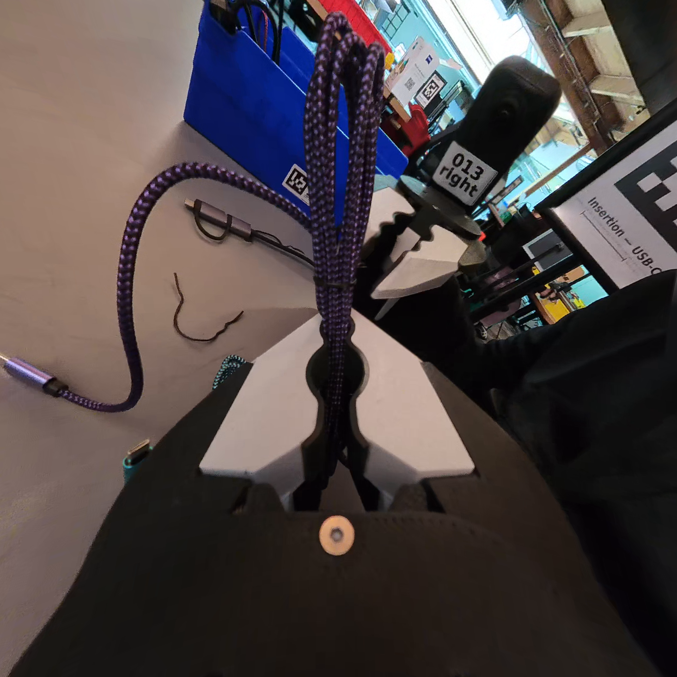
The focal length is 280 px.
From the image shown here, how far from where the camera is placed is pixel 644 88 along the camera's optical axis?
3.010 metres

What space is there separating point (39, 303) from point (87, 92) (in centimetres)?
21.1

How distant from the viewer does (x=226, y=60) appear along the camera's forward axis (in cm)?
25.4

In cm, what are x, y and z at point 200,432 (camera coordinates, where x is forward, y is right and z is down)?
(7.2, -3.5, 2.4)

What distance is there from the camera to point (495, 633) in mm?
39

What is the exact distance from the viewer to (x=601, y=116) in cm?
494.6

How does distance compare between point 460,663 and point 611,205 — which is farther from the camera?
point 611,205

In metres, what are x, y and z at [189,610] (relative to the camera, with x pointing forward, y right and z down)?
(0.041, -0.022, 0.039)

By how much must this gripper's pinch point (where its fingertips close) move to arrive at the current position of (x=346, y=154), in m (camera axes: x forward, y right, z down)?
(0.150, 0.008, -0.180)

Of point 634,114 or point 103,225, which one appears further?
point 634,114

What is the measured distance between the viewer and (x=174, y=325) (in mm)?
183

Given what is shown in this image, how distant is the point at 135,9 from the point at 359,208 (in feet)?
1.659

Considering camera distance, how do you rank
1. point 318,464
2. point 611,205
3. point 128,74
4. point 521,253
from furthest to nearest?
1. point 521,253
2. point 611,205
3. point 128,74
4. point 318,464

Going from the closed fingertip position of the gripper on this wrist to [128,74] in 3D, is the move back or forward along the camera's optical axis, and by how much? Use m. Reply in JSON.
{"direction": "forward", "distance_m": 0.127}

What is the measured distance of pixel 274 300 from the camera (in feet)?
0.838

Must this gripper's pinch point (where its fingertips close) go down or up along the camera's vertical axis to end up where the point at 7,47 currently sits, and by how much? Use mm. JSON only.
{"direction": "up", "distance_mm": 194}

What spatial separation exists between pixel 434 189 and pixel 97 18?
0.387 metres

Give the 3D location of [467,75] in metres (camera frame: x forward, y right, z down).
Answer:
(4.938, 2.235, -4.570)

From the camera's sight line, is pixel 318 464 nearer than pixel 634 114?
Yes

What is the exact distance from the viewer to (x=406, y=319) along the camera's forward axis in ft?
0.849

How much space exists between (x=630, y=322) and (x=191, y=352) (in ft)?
1.262

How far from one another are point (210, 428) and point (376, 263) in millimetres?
154

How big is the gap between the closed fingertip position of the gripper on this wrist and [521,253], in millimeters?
2670

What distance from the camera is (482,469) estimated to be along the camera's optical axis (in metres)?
0.064

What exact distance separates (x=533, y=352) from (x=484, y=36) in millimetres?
7071

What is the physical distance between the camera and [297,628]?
4.0cm

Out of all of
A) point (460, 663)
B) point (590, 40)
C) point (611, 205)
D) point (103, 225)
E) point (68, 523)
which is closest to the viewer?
point (460, 663)
